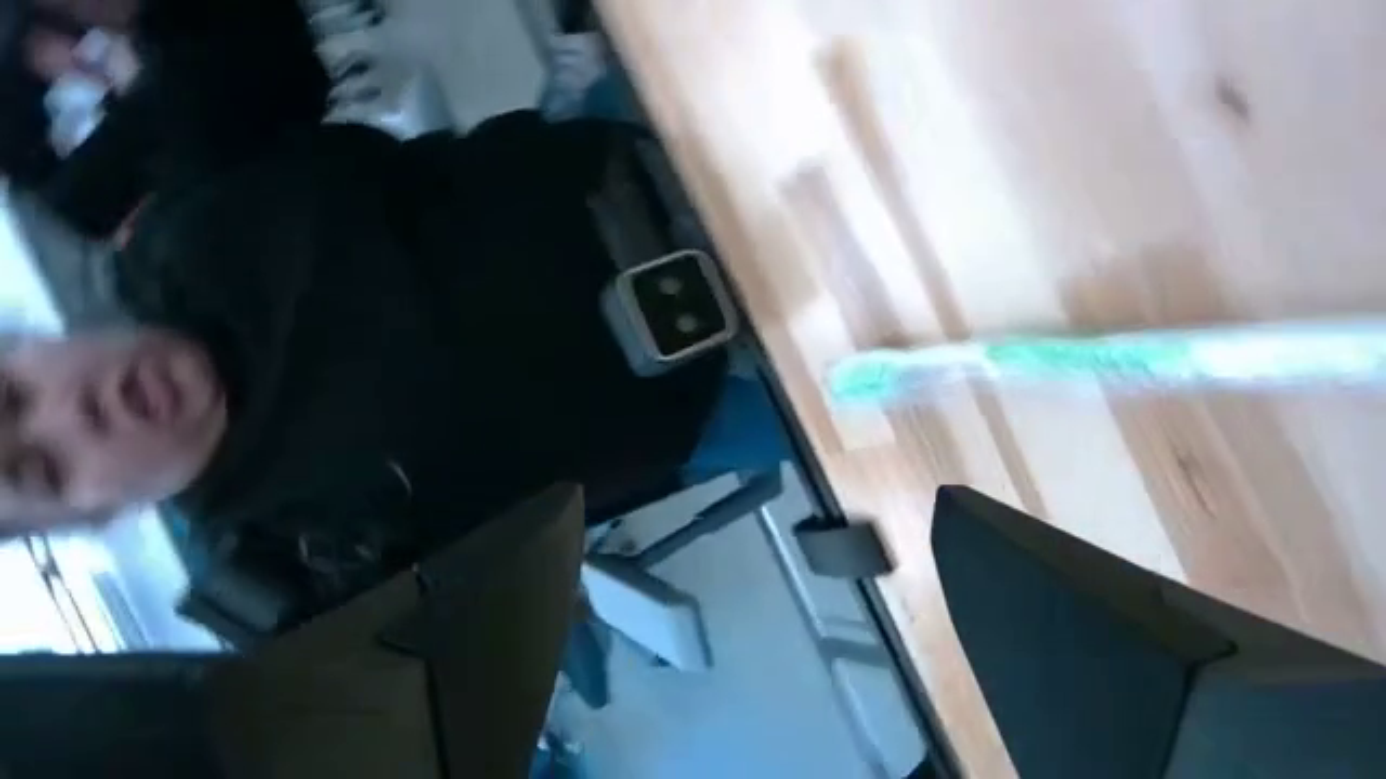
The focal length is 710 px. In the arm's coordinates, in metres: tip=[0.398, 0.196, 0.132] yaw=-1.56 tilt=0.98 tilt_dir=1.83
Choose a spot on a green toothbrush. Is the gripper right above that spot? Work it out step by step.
Green toothbrush: pixel (1127, 360)
Spot straight below the gripper: (1187, 302)
Gap right in the image: about -0.008 m
Gap up in the image: about -0.021 m
Image right, in the arm's axes = (cos(yaw), sin(yaw)) = (cos(-1.56), sin(-1.56)) = (0.011, -1.000)
Image up, in the arm's axes = (-sin(yaw), cos(yaw)) = (1.000, 0.011)
Move = gap right * image right + gap up * image up = -0.008 * (0.011, -1.000) + (-0.021) * (1.000, 0.011) = (-0.021, 0.008) m
Target = tip + move = (0.398, 0.196) + (-0.021, 0.008) = (0.377, 0.204) m
Length of the move = sqrt((-0.021)^2 + 0.008^2) = 0.022 m
Lined up (within 0.02 m)? 0.022 >= 0.02, so no
